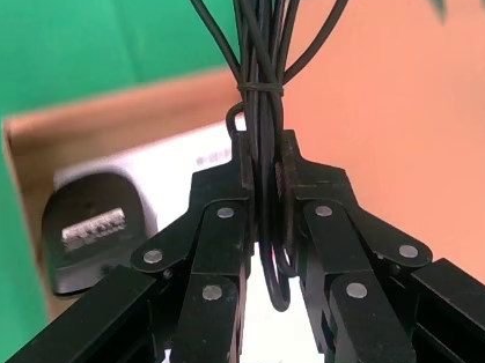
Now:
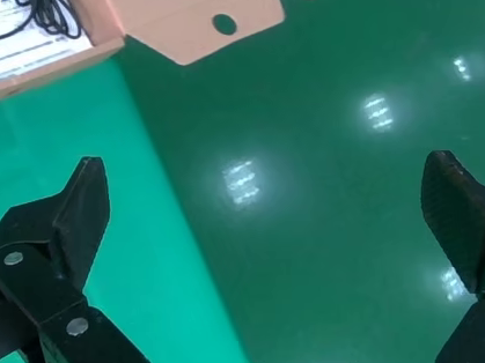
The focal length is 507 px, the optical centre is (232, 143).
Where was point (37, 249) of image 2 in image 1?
on the gripper
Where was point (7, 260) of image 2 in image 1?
on the gripper
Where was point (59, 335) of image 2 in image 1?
on the gripper
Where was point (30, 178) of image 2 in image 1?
out of view
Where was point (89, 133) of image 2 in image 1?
out of view
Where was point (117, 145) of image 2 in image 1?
out of view
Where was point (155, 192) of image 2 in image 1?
out of view
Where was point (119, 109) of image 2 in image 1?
out of view
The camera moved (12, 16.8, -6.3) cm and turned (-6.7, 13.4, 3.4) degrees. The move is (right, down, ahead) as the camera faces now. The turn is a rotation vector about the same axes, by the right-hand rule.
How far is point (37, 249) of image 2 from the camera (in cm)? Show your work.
Match in image 1: it moves with the camera, so can't triangulate
Depth by eye ≈ 10.6 cm
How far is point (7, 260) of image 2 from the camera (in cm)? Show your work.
Match in image 1: it moves with the camera, so can't triangulate
Depth by eye ≈ 9.8 cm
